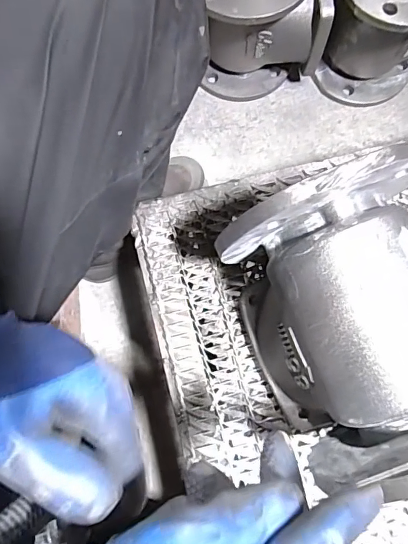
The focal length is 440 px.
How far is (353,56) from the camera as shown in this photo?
0.618 metres

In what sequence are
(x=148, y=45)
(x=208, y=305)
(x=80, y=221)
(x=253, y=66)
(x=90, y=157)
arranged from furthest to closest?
(x=253, y=66) → (x=208, y=305) → (x=80, y=221) → (x=90, y=157) → (x=148, y=45)

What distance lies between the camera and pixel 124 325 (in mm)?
654

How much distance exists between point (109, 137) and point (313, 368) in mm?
223

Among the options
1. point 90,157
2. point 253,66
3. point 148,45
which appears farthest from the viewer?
point 253,66

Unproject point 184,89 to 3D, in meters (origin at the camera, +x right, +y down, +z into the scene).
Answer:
(-0.015, -0.136, 0.317)

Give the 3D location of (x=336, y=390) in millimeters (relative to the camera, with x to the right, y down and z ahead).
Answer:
(93, 82, 308)

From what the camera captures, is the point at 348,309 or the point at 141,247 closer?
the point at 348,309

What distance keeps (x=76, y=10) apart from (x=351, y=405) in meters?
0.306

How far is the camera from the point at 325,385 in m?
0.316

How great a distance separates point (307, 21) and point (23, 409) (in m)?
0.563

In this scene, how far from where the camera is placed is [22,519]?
29.5 cm

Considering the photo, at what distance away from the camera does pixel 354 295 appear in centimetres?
29.0

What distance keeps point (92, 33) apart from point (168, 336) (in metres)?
0.287

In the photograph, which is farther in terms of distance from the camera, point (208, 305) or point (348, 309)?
point (208, 305)

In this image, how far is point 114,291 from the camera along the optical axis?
661mm

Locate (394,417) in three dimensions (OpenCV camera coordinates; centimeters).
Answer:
(12.2, 9.3, 28.4)

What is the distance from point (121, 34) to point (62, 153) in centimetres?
8.6

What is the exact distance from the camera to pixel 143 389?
628mm

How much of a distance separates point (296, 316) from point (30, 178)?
20.6 centimetres

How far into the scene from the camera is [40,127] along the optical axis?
0.271m

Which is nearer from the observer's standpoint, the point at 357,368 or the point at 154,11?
the point at 154,11

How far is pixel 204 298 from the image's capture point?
1.497ft
